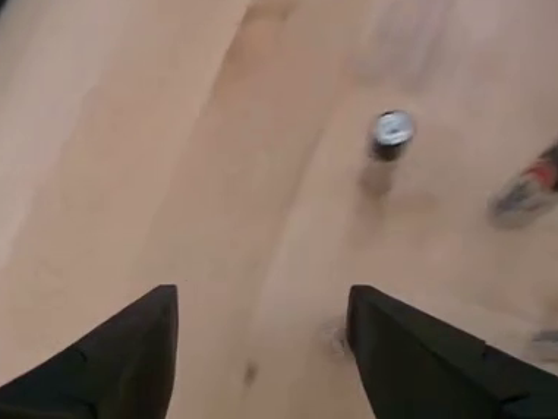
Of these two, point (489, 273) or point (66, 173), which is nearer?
point (489, 273)

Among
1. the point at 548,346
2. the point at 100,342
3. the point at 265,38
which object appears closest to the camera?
the point at 100,342

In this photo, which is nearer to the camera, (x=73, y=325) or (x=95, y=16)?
(x=73, y=325)

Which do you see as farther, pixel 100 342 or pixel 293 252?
pixel 293 252

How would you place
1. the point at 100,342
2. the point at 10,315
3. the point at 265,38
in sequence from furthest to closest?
the point at 265,38, the point at 10,315, the point at 100,342

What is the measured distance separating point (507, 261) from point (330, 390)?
7.4cm

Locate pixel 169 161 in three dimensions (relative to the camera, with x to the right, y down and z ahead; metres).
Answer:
(-0.044, -0.019, 0.188)

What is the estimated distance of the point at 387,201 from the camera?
0.177 meters

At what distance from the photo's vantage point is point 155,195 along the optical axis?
0.184m

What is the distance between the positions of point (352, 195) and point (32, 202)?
129 mm

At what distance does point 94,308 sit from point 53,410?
13.6 cm

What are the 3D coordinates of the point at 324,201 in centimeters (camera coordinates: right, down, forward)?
(1.6, -0.3, 17.8)

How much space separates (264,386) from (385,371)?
7.7 cm

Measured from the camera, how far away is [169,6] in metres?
0.209

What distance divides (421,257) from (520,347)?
1.64 inches

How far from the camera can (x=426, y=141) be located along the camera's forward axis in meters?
0.182

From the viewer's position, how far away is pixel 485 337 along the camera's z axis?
0.161m

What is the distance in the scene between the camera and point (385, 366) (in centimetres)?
9.4

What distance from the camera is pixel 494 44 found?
0.625 feet

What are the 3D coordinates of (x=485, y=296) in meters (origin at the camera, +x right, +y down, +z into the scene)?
(0.068, 0.029, 0.165)

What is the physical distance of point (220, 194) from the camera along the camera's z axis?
182 millimetres

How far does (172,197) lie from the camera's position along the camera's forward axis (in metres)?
0.183

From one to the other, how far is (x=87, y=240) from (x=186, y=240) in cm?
4.1
